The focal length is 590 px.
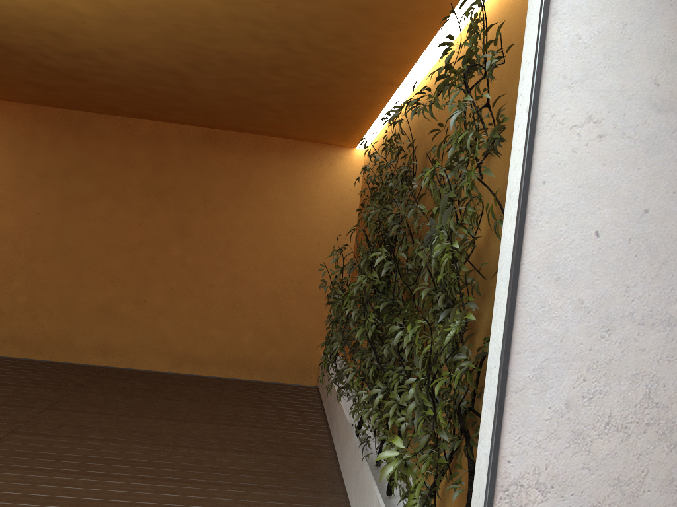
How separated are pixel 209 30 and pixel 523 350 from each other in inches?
124

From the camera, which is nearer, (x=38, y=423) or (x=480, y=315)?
(x=480, y=315)

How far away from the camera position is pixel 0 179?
22.7ft

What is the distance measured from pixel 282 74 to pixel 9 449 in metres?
3.39

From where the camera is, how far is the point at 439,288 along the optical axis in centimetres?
219

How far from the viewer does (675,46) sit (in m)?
1.65

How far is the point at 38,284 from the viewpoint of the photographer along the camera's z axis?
22.8 feet

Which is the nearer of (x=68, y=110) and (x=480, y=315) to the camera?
(x=480, y=315)

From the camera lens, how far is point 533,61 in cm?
164

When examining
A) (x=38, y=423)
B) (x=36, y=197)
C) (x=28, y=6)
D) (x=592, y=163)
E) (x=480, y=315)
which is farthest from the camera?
(x=36, y=197)

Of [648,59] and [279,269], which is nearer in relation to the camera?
[648,59]

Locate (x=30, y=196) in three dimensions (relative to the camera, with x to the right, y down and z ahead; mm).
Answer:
(-3641, -677, 6936)

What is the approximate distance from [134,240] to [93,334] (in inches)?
48.0

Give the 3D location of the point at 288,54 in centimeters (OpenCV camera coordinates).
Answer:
(-35, -141, 416)

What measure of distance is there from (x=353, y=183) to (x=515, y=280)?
19.0 ft

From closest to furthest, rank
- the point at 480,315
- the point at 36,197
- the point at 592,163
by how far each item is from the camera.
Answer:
1. the point at 592,163
2. the point at 480,315
3. the point at 36,197

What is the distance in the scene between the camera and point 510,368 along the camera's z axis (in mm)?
1601

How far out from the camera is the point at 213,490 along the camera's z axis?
379 cm

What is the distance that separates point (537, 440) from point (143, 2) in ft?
10.8

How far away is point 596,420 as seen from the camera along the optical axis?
162 cm

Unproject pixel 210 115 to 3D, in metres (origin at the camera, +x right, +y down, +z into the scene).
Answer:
(-1.40, -1.51, 6.44)

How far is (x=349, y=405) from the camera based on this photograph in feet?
17.8

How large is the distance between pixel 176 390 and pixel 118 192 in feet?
8.23
